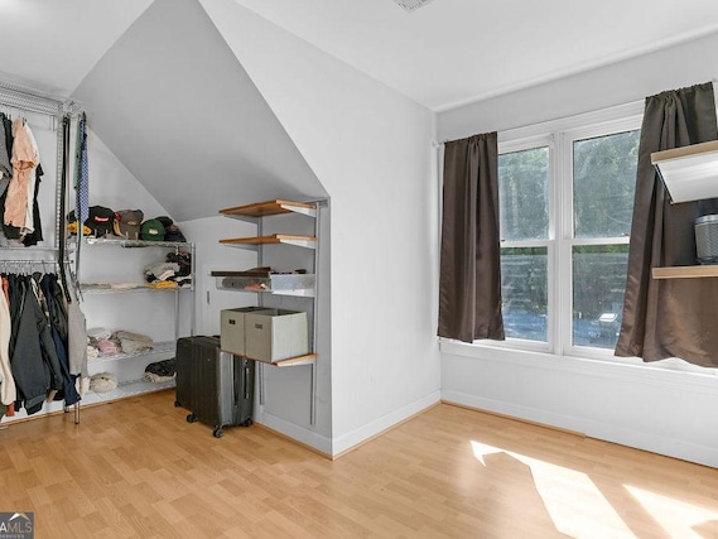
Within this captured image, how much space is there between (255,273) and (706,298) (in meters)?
2.73

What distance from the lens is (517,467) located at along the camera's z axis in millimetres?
2547

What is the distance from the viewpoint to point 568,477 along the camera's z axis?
95.5 inches

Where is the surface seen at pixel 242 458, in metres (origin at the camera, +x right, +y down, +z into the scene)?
(-0.73, 1.19, 2.64)

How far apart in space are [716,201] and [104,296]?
4.60 m

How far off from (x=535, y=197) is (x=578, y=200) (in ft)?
1.04

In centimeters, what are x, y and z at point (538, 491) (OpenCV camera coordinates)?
(97, 120, 228)

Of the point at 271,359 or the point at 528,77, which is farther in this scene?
the point at 528,77

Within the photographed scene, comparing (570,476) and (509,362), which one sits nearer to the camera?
(570,476)

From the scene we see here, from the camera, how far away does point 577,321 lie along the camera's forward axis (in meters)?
3.12

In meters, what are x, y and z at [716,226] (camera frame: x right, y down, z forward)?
(1.48, -0.18, 1.76)

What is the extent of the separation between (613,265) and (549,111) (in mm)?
1224

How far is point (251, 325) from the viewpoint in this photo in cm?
272

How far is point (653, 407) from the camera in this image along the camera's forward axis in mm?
2741

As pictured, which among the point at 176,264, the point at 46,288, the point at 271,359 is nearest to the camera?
the point at 271,359

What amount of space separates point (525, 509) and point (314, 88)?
2.65 m

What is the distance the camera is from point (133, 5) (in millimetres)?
2260

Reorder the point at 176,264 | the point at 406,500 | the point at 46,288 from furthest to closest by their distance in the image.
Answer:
1. the point at 176,264
2. the point at 46,288
3. the point at 406,500

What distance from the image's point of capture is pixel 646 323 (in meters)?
2.66

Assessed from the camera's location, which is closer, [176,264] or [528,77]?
[528,77]

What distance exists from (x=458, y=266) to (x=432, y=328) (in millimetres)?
597

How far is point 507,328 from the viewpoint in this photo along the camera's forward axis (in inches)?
137

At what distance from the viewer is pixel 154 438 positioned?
293 cm
